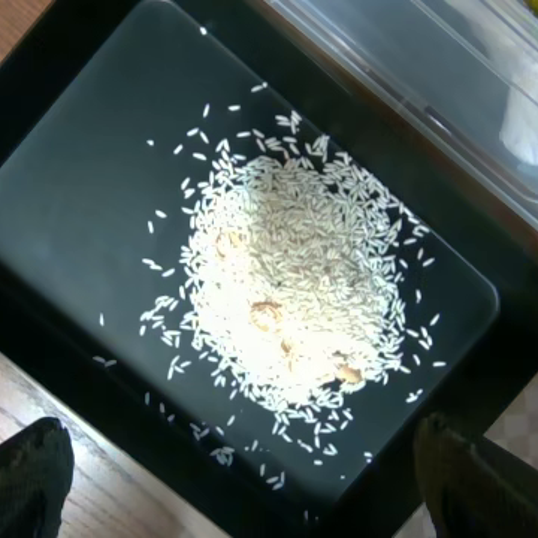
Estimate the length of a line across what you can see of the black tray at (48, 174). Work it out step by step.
Real size: about 19.3 cm
Opposite edges: (97, 426), (362, 102)
Size in pixels = sqrt((362 - 97)^2 + (426 - 102)^2) = 419 px
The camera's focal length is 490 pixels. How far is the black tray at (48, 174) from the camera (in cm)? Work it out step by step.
Depth = focal length * real size / size in pixels = 490 * 19.3 / 419 = 22.6 cm
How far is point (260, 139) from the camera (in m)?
0.25
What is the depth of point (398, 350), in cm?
25.6
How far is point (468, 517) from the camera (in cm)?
7.9
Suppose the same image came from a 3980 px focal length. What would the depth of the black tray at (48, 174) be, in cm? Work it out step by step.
Depth = focal length * real size / size in pixels = 3980 * 19.3 / 419 = 183.3 cm
